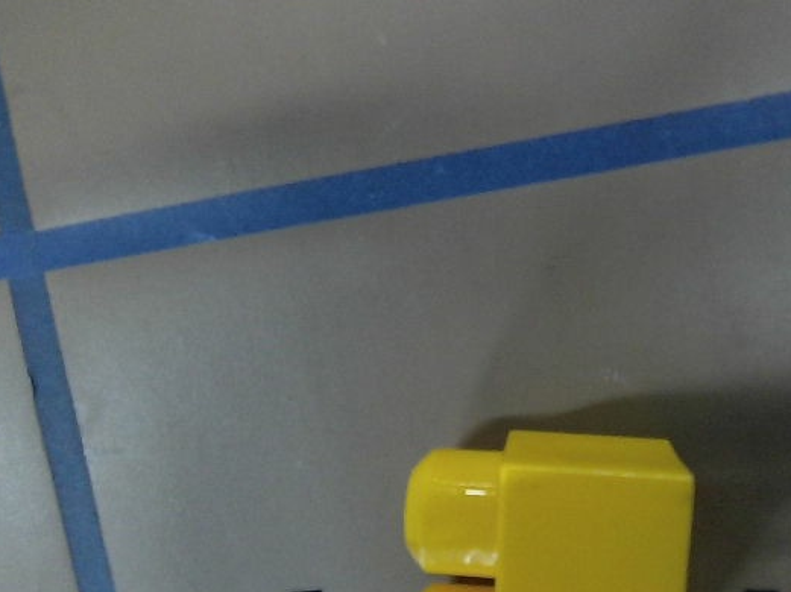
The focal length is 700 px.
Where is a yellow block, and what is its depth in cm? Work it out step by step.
Position in the image: (576, 522)
Endpoints: (423, 568), (685, 584)
Span in the image = √((685 - 423)² + (584 - 568)²) = 262 px
Real span ≈ 5.4 cm
Depth = focal length × real span / span in the image = 700 × 5.4 / 262 = 14.4 cm
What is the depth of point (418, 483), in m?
0.151
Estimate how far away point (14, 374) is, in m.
0.179
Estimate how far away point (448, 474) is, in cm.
14.9
